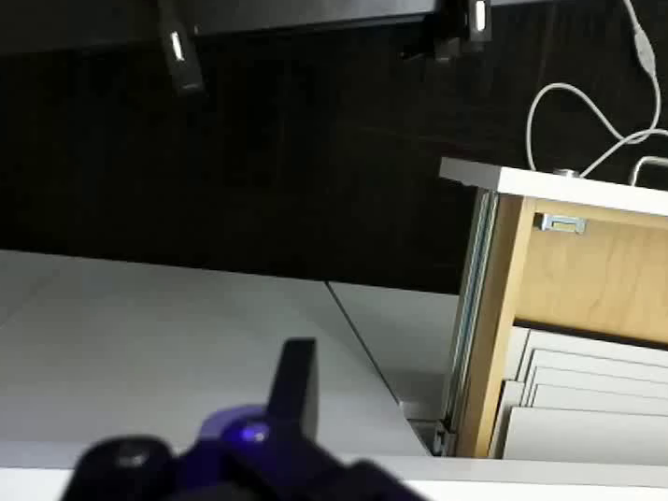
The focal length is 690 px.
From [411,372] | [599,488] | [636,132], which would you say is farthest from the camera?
[636,132]

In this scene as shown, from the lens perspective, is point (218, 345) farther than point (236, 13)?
Yes

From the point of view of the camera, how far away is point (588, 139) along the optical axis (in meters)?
1.41

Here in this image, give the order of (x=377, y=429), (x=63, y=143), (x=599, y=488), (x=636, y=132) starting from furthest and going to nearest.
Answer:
1. (x=636, y=132)
2. (x=63, y=143)
3. (x=377, y=429)
4. (x=599, y=488)

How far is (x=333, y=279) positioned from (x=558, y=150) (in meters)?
0.54

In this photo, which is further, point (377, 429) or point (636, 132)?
point (636, 132)

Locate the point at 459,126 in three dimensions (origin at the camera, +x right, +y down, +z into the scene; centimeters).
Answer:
(24.5, -24.1, 134.1)

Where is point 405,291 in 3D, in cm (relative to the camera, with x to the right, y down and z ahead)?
(13.6, 7.8, 130.4)

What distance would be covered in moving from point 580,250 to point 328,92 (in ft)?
2.44

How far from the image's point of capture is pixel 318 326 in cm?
97.1

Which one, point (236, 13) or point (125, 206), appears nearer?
point (236, 13)

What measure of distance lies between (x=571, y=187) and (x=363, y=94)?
30.79 inches

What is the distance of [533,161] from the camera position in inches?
54.89

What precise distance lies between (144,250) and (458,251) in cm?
60.7

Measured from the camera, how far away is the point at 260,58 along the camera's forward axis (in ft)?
4.12

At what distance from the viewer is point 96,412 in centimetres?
59.6

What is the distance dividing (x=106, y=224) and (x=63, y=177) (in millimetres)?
108

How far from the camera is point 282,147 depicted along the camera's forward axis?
129.1 cm

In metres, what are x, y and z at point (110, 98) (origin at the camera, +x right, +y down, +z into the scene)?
(-0.386, -0.262, 1.231)

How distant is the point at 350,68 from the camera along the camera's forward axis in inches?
50.67

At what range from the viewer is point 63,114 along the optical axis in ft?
4.02

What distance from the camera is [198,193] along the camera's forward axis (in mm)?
1281

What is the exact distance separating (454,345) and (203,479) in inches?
21.56
